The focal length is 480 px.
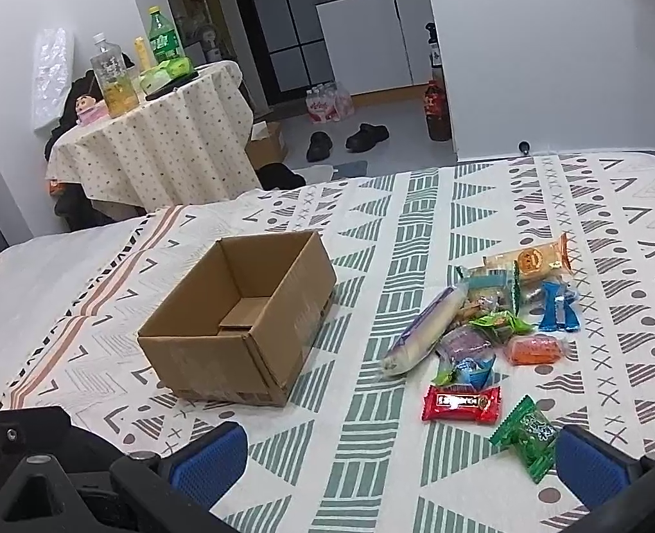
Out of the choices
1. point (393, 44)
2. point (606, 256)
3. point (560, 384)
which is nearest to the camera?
point (560, 384)

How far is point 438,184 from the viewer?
2.670ft

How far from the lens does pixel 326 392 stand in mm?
482

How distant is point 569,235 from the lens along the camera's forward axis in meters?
0.59

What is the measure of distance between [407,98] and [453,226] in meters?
2.39

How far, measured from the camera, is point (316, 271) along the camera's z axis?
1.853 ft

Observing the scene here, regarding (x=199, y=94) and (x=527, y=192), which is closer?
(x=527, y=192)

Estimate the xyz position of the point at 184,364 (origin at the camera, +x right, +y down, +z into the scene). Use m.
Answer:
(-0.152, 0.098, 0.480)

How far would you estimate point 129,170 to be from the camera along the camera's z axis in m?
1.12

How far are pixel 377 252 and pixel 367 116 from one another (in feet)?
7.33

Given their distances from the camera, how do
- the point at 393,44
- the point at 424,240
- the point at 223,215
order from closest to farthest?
1. the point at 424,240
2. the point at 223,215
3. the point at 393,44

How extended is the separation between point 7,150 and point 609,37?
2317 mm

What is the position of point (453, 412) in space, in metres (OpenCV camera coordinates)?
(0.111, 0.130, 0.403)

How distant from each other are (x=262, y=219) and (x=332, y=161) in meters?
1.47

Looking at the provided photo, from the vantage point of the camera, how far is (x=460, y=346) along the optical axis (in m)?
0.46

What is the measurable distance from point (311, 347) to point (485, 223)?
31.9cm

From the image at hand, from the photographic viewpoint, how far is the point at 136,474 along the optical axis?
0.262 ft

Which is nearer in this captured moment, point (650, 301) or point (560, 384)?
point (560, 384)

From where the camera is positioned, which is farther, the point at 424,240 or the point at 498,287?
the point at 424,240

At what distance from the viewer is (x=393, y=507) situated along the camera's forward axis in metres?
0.35

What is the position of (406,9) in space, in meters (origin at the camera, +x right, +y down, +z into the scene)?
(0.413, -1.543, 2.543)

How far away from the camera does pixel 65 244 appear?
118.2 cm

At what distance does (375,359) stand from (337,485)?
0.16m
